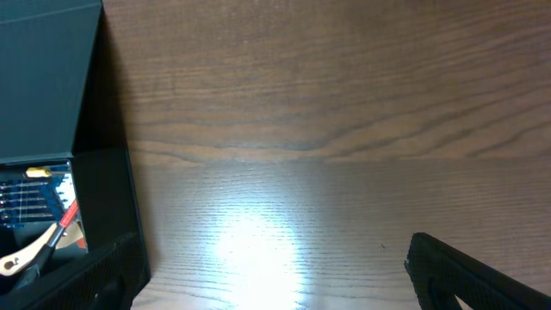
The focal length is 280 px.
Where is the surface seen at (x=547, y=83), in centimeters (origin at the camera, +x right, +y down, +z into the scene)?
(26.0, -6.7, 26.4)

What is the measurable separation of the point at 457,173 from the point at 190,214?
0.994 ft

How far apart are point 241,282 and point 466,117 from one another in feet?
1.025

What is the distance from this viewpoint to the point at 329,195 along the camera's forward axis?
0.313 meters

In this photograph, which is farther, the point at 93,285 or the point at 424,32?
the point at 424,32

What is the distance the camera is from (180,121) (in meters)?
0.325

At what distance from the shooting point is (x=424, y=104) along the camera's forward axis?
0.283m

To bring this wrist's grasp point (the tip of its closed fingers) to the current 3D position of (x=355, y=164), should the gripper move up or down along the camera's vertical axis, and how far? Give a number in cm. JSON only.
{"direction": "up", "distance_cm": 2.4}

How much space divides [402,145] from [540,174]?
135 mm

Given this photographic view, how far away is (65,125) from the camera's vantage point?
26.9cm

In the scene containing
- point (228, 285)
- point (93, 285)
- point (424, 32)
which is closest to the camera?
point (93, 285)

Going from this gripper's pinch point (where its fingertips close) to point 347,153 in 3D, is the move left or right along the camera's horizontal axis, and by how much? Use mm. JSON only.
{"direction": "right", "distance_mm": 81}

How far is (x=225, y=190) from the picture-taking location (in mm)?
330

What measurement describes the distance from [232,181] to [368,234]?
0.167 meters

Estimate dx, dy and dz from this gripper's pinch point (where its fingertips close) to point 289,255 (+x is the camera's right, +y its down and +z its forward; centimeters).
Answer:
(2.0, 8.6, 23.6)

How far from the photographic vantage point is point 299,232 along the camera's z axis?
0.325 meters

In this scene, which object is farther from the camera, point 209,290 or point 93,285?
point 209,290

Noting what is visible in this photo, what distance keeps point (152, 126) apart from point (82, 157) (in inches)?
3.22

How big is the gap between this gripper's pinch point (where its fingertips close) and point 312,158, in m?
0.221

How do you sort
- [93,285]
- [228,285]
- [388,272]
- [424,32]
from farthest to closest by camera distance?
[228,285] → [388,272] → [424,32] → [93,285]

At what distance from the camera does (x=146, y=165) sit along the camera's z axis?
341mm

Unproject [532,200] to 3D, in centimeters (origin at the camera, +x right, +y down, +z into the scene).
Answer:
(26.4, 4.7, 28.1)

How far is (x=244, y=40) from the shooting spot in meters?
0.300

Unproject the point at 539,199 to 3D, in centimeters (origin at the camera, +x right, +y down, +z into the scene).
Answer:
(26.9, 4.6, 28.0)

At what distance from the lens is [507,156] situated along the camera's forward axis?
0.913 feet

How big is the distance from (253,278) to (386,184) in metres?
0.194
